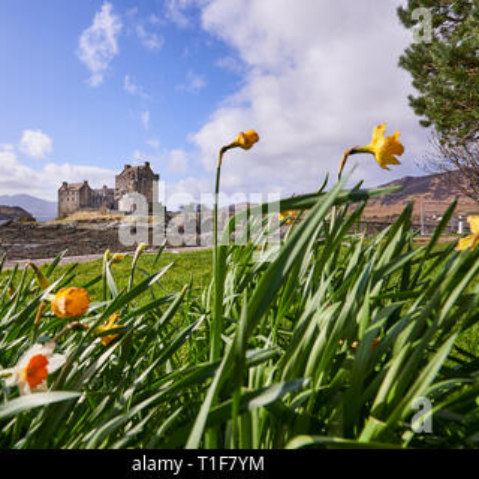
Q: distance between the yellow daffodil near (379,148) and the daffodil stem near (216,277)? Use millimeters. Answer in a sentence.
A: The Euclidean distance from the yellow daffodil near (379,148) to the daffodil stem near (216,277) measures 289 millimetres.
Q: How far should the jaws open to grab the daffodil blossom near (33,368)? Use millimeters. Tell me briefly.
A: For the daffodil blossom near (33,368), the width is 63 millimetres.
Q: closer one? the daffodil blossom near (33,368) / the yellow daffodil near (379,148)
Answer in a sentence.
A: Of the two, the daffodil blossom near (33,368) and the yellow daffodil near (379,148), the one nearest the camera is the daffodil blossom.
